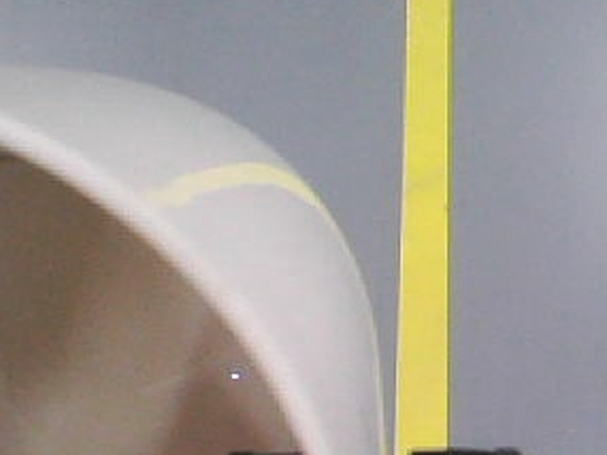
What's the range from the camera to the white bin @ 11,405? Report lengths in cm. Approximately 20.4 cm.
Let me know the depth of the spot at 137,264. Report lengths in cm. Approximately 18.6 cm.
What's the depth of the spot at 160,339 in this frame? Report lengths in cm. Approximately 19.1 cm.
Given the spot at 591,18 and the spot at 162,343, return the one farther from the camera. The spot at 591,18.
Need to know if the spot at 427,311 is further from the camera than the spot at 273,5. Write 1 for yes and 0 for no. 0
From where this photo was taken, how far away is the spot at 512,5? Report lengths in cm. Approximately 134.2 cm.
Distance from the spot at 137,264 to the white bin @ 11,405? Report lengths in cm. Approximately 4.2 cm.
